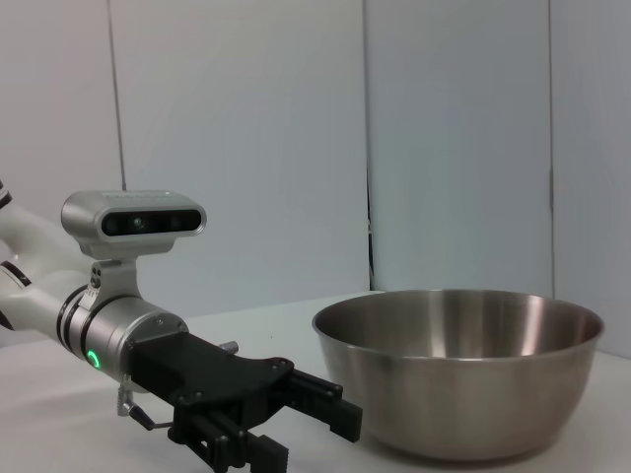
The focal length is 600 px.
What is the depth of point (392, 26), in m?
0.950
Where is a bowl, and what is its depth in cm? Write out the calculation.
Position in the image: (458, 374)
Endpoints: (329, 375), (588, 375)
Size in pixels = 588 - 329 = 259 px
True size: about 18.4 cm
Distance from the camera = focal length * true size / size in pixels = 600 * 18.4 / 259 = 42.6 cm
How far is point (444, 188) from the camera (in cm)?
87.7
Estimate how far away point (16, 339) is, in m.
0.821
